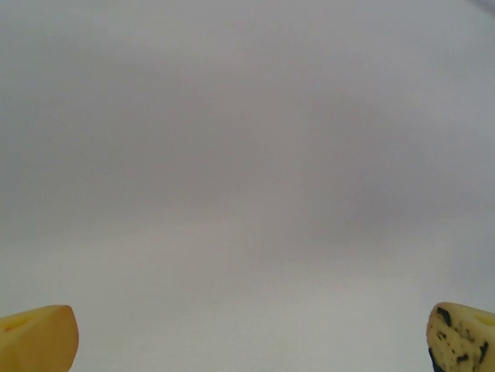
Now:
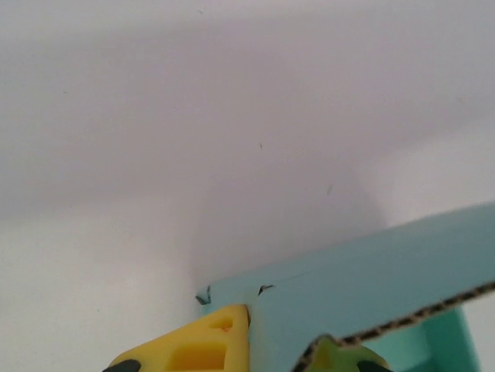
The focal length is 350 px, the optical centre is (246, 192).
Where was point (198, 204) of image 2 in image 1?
[302, 110]
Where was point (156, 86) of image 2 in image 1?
[286, 13]
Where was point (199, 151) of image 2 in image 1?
[308, 74]
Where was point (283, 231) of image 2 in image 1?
[351, 157]
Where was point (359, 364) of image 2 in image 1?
on the gripper
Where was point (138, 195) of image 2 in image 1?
[266, 83]
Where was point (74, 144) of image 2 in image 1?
[228, 22]
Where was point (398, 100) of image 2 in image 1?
[423, 105]
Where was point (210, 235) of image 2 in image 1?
[308, 136]
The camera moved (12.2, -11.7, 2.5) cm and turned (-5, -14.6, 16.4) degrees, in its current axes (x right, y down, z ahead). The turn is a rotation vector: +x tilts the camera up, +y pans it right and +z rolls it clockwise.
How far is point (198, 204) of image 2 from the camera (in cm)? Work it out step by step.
Same point in image 1: (302, 110)
Lens distortion: small
With the camera's turn undone = (302, 110) rotated by (5, 14.6, -16.4) degrees = (368, 43)
Shift in x = 368 − 198 = 170 px
Pixels from centre = 368 − 246 = 122 px
Depth = (focal length × move right − pixels from centre × move ahead) / shift = (350 × 12.2 − 122 × 2.5) / 170 = (4270 − 305) / 170 = 3965 / 170 = 23.3 cm
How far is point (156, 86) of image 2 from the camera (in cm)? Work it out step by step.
Same point in image 1: (286, 13)
Lens distortion: small
With the camera's turn undone = (286, 13) rotated by (5, 14.6, -16.4) degrees = (321, -55)
Shift in x = 321 − 156 = 165 px
Pixels from centre = 321 − 246 = 75 px
Depth = (focal length × move right − pixels from centre × move ahead) / shift = (350 × 12.2 − 75 × 2.5) / 165 = (4270 − 187.5) / 165 = 4082.5 / 165 = 24.7 cm
